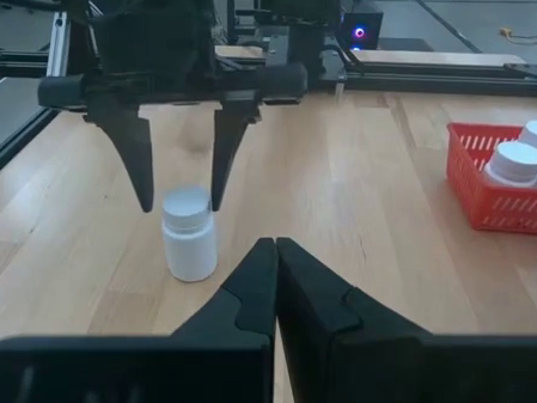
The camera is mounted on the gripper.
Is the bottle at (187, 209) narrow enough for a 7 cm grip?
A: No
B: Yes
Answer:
B
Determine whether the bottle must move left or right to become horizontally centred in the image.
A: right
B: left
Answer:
A
